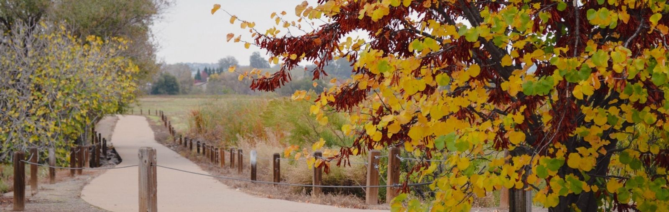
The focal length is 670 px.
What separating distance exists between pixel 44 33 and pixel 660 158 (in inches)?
701

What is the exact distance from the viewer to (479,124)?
4645 mm

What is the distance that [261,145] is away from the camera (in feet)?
54.7

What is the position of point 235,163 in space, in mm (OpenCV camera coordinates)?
(-2772, 1606, 18875)

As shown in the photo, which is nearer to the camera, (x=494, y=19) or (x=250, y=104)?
(x=494, y=19)

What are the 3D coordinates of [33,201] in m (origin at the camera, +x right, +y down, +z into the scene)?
(-4.97, 1.57, 11.10)

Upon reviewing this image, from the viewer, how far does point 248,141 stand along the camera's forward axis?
68.7 feet

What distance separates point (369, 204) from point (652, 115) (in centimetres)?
637

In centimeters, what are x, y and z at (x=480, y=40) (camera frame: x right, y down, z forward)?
(99, -44, 455)

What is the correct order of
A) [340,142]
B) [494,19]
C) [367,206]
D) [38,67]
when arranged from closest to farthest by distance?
1. [494,19]
2. [367,206]
3. [340,142]
4. [38,67]

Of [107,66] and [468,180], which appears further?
[107,66]

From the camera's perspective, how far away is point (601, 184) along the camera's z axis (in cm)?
520

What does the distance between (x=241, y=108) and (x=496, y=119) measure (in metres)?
22.2

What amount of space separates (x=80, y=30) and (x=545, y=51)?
23.2 meters

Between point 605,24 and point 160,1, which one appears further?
point 160,1

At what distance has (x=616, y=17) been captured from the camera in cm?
377

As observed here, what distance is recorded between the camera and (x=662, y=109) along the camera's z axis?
4.24 meters

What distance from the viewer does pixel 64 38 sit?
20.4m

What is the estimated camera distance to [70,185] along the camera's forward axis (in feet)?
47.0

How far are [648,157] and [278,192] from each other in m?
8.30

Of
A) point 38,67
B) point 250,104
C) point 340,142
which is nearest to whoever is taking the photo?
point 340,142

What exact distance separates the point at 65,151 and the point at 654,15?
1745 cm

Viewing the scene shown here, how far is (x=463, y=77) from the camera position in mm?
4074
